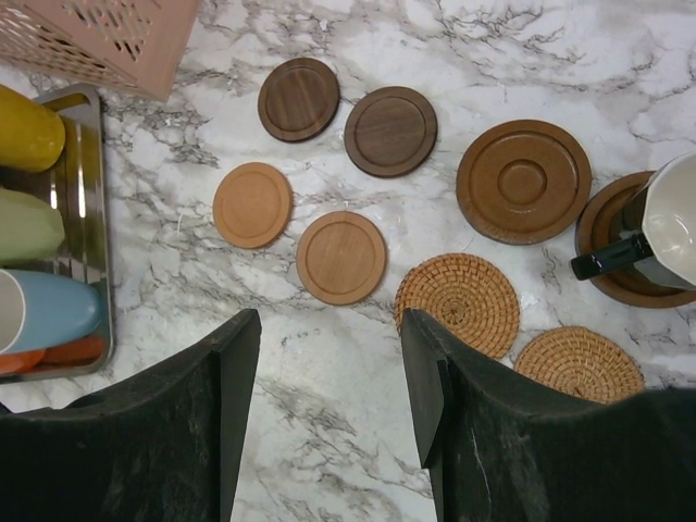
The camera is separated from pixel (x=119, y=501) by 0.061 m.
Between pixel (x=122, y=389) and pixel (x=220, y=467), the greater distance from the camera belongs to pixel (x=220, y=467).
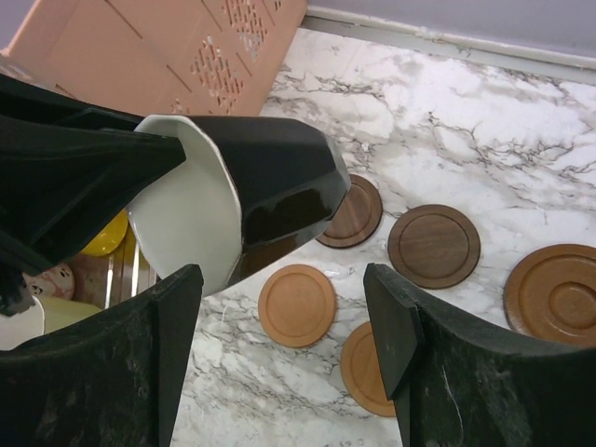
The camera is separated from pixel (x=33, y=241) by 0.142 m.
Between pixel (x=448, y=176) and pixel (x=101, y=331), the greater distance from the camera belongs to pixel (x=448, y=176).
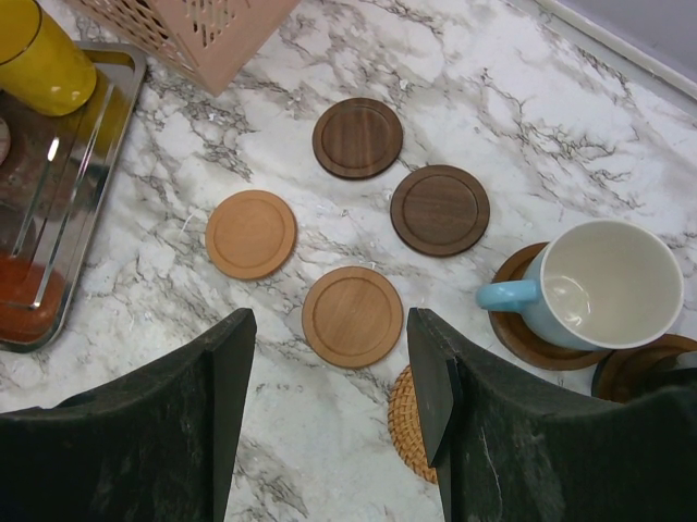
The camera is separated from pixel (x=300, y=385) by 0.376 m.
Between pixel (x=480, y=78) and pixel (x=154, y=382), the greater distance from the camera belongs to pixel (x=480, y=78).
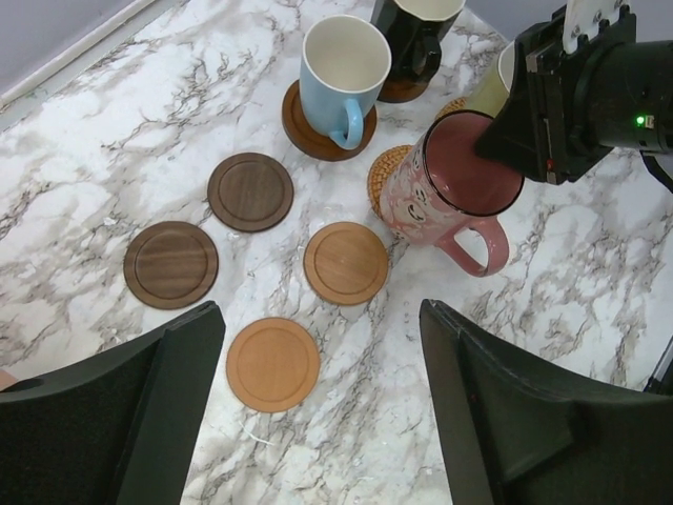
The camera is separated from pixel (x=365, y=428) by 0.407 m.
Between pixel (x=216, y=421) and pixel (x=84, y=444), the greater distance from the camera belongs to pixel (x=216, y=421).
